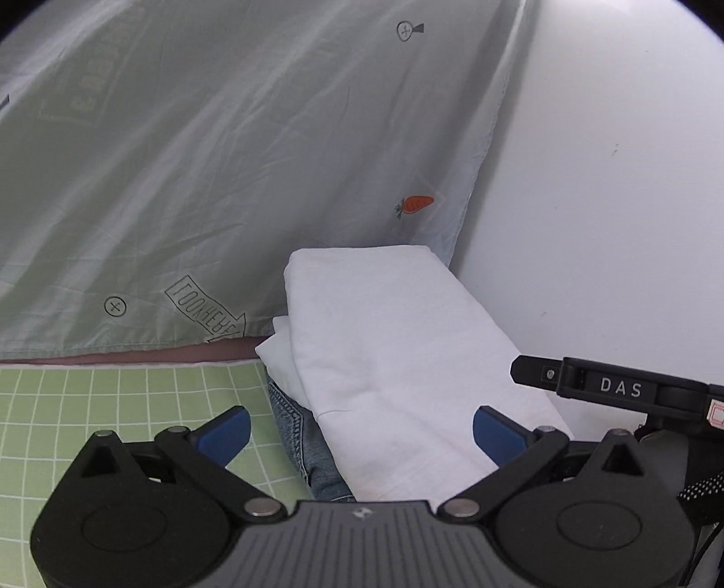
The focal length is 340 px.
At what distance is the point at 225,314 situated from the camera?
1.379ft

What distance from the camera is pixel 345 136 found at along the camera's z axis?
0.345 metres

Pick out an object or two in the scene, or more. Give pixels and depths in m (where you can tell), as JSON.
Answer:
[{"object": "green checked cover", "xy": [113, 407], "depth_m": 0.295}, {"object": "folded white garment", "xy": [389, 344]}, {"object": "white wall", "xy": [611, 181], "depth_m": 0.286}]

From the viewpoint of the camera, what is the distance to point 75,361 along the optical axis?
317 mm

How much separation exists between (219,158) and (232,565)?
0.363 metres

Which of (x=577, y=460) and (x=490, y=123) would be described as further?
(x=490, y=123)

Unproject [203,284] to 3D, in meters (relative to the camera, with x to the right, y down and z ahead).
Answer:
(-0.198, -0.057, 0.377)

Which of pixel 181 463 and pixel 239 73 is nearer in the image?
pixel 181 463

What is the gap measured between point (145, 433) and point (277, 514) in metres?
0.326

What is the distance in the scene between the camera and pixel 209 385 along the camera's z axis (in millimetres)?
388

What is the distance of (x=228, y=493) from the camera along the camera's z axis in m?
0.066

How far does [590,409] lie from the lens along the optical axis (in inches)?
12.14

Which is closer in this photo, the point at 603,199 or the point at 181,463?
the point at 181,463

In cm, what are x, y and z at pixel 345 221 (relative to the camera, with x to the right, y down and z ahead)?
(-2.6, -14.3, 42.1)

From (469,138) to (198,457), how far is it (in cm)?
53.4

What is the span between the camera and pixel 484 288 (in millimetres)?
453

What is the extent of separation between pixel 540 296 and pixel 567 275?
45 mm

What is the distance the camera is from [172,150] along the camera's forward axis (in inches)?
10.91
